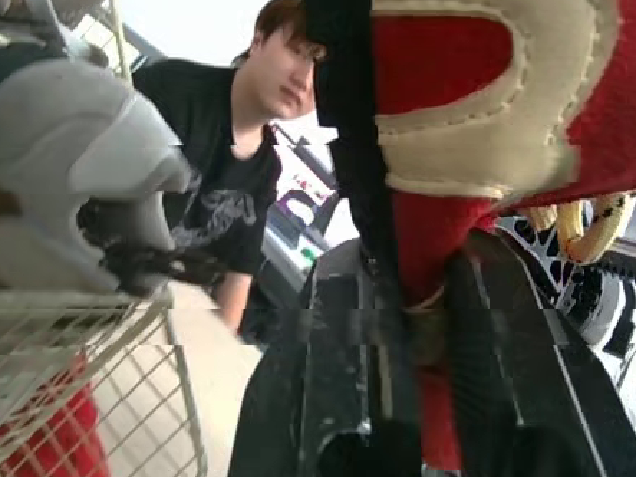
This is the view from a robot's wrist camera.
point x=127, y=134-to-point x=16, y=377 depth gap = 4.4 centimeters
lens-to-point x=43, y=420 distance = 27.9 centimeters
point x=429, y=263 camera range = 8.0 centimeters
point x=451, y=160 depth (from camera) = 7.0 centimeters
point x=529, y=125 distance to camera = 6.6 centimeters
